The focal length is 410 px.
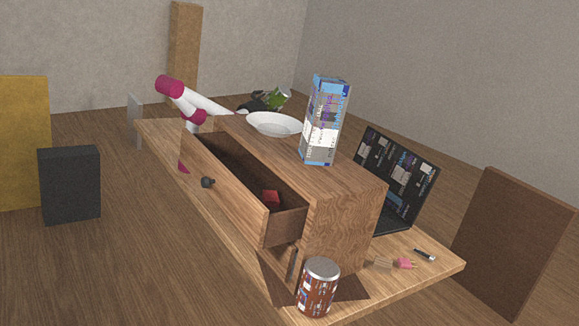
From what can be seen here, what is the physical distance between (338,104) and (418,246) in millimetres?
532

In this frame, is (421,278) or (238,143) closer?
(421,278)

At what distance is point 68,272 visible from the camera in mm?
1896

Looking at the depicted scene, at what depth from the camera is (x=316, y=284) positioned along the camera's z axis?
80.0 centimetres

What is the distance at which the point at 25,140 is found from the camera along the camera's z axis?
2.097 meters

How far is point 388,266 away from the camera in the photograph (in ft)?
3.327

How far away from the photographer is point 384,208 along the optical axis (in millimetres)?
1301

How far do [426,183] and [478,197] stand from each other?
1.206 m

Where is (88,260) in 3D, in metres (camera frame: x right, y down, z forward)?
(-0.988, 0.477, 1.990)

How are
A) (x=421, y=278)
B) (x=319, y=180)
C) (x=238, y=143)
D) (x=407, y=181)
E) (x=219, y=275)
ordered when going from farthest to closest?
(x=219, y=275)
(x=407, y=181)
(x=238, y=143)
(x=421, y=278)
(x=319, y=180)

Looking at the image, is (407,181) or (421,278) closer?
(421,278)

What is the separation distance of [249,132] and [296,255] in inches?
13.44

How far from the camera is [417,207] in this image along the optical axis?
1.213 meters

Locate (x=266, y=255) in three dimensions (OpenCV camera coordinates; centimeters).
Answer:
(-5.3, 21.4, 94.2)

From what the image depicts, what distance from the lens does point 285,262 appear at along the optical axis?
0.879 metres

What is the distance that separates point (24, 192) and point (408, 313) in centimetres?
214.2

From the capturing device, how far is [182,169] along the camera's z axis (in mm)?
1284

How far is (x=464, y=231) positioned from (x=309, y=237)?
1778mm

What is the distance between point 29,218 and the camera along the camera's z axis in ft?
7.162

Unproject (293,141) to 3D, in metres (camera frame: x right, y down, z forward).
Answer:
(0.011, -0.056, 1.043)

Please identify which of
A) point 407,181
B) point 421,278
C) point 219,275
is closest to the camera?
point 421,278

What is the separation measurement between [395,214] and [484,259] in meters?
1.258
